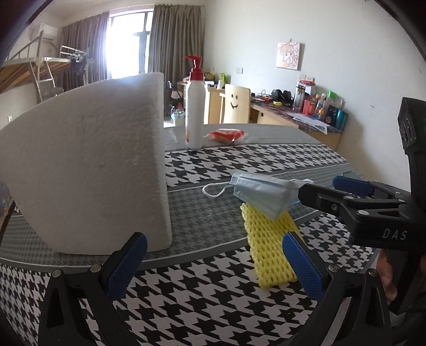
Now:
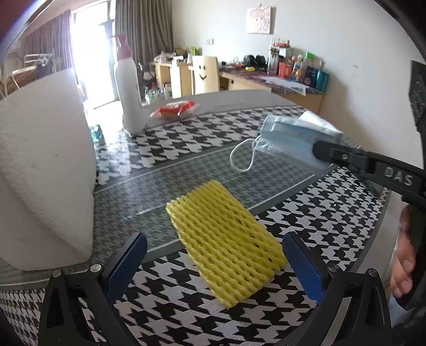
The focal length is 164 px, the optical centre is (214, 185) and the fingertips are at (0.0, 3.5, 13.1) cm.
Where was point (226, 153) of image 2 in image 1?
[275, 178]
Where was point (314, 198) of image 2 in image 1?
[324, 225]
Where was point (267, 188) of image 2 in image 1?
[299, 209]
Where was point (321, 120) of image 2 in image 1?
[339, 159]
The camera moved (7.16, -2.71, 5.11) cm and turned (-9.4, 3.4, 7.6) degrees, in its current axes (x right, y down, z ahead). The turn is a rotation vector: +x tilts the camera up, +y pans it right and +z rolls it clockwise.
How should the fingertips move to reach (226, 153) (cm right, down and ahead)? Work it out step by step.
In image 1: (275, 178)
Lens distortion: too large to triangulate
Depth by eye ≈ 22.7 cm
Right of the camera = (x − centre x) × depth / focal length = (226 − 214) × 22.7 / 164 = 1.7 cm
Down from the camera = (y − centre y) × depth / focal length = (153 − 185) × 22.7 / 164 = -4.4 cm
Offset = (right, down, depth) − fingertips = (1.7, -4.4, 22.7) − (0.0, 3.5, 13.1) = (1.7, -7.9, 9.6) cm
Would closing now pinch that exact spot? no
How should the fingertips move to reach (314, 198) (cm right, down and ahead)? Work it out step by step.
In image 1: (324, 225)
Lens distortion: too large to triangulate
Depth by eye ≈ 17.5 cm
Right of the camera ≈ 12.4 cm
Down from the camera ≈ 1.6 cm
Offset = (right, down, depth) − fingertips = (12.4, 1.6, 17.5) − (0.0, 3.5, 13.1) = (12.4, -1.9, 4.4) cm
Would closing now pinch that exact spot? no
